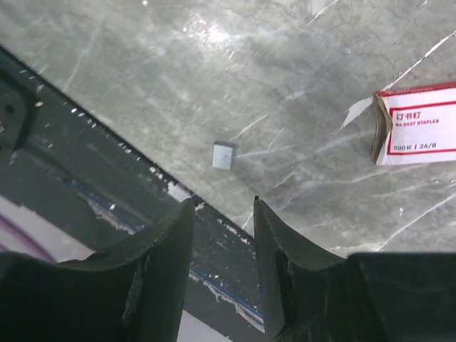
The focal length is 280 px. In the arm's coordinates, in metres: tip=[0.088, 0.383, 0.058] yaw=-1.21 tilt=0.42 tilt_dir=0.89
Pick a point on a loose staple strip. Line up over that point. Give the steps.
Loose staple strip: pixel (223, 155)
Going straight down, the gripper lands at: (240, 167)
Gap right in the picture ≈ -0.010 m
Gap up in the picture ≈ 0.010 m
Picture right, in the arm's axes = (cos(yaw), sin(yaw)) = (cos(-1.21), sin(-1.21)) = (0.353, -0.936)
Picture up, in the arm's axes = (-sin(yaw), cos(yaw)) = (0.936, 0.353)
Move = gap right × picture right + gap up × picture up = -0.010 × (0.353, -0.936) + 0.010 × (0.936, 0.353) = (0.006, 0.013) m
Target = tip + move = (0.088, 0.383) + (0.006, 0.013) = (0.094, 0.396) m
Length of the move = √(0.006² + 0.013²) = 0.014 m
Already lined up (within 0.02 m)? 0.014 < 0.02, so yes
